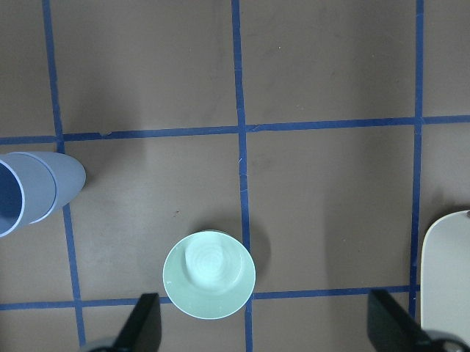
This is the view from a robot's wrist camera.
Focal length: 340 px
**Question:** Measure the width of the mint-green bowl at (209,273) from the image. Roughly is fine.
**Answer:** 12 cm

